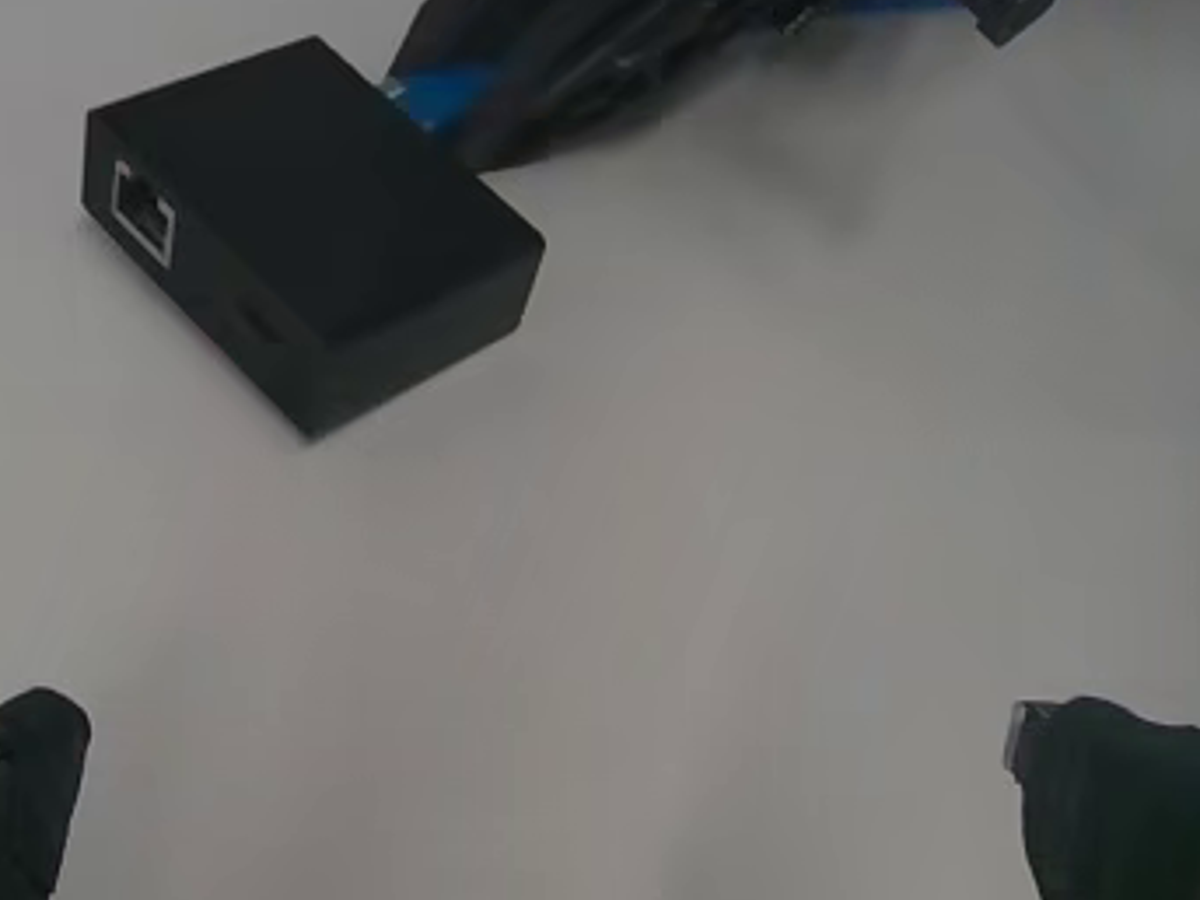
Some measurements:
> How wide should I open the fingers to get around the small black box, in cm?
5.8cm
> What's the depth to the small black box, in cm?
19.5cm
